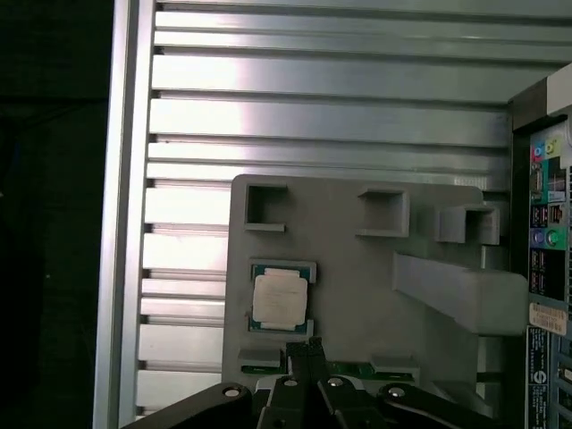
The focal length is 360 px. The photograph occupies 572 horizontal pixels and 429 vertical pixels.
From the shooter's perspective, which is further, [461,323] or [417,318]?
[417,318]

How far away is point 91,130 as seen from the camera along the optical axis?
1.166 metres

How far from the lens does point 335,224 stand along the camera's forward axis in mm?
304

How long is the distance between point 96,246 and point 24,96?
546 mm

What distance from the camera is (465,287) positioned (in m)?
0.170

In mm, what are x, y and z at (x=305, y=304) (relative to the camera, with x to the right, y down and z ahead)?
(17, 70, 288)

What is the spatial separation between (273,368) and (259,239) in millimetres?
105

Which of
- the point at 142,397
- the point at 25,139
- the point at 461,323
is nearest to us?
the point at 461,323

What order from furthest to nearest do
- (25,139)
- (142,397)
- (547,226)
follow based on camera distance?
(25,139) → (142,397) → (547,226)

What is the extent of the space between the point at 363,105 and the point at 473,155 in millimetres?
108

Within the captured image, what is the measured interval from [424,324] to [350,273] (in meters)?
0.077

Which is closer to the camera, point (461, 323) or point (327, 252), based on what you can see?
point (461, 323)

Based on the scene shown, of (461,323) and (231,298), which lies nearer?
(461,323)

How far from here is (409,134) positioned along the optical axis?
0.313m

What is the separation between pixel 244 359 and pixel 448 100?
11.12 inches

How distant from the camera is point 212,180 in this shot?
1.031 feet

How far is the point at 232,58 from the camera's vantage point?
316mm

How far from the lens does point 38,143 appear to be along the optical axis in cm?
116.5

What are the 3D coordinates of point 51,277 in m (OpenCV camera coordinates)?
(-0.769, 0.196, 1.159)

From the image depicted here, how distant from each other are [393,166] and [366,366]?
0.566ft

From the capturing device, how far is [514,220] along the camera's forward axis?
0.966ft

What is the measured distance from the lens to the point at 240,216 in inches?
11.98

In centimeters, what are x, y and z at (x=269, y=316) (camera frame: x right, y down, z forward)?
(-1.2, 8.0, 28.8)
